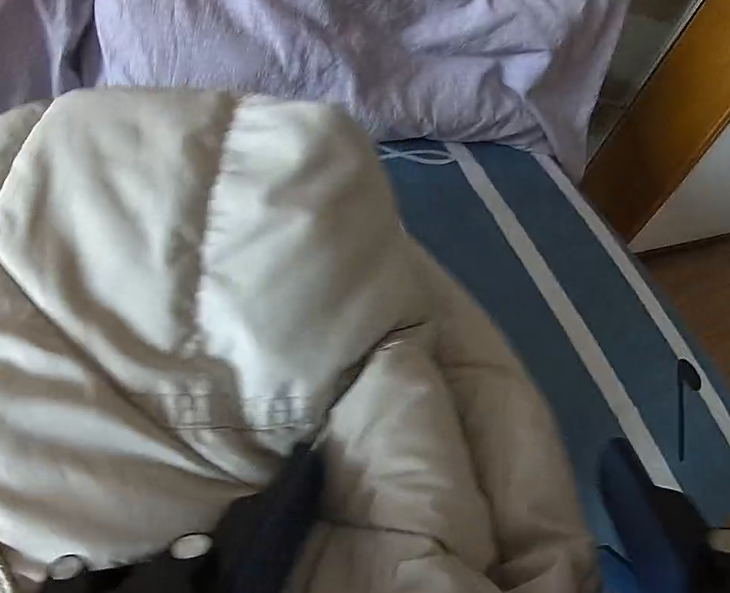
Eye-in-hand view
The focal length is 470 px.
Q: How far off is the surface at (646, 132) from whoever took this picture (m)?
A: 1.238 meters
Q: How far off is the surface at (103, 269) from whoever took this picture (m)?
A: 0.122 meters
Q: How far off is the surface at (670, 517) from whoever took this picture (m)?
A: 0.070 meters
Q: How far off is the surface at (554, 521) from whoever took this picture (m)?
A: 0.092 meters
